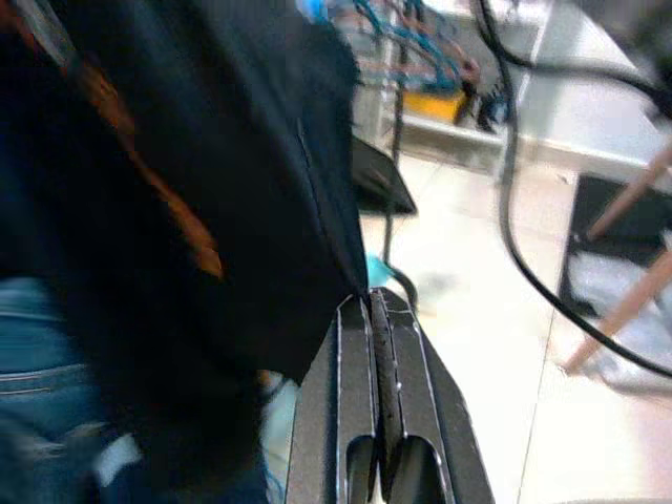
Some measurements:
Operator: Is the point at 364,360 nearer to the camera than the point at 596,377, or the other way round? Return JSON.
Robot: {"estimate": "point at 364,360"}
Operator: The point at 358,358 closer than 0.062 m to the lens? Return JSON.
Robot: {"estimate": false}
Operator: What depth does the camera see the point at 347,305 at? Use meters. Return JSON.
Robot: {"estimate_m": 0.095}
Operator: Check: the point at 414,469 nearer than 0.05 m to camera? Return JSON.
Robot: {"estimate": false}
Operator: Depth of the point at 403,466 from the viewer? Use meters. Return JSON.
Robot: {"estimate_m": 0.067}
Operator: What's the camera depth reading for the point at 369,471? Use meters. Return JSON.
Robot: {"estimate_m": 0.066}
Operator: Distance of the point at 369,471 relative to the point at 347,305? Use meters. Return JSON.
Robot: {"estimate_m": 0.037}
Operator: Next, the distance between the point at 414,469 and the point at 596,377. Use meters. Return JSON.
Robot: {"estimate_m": 1.287}
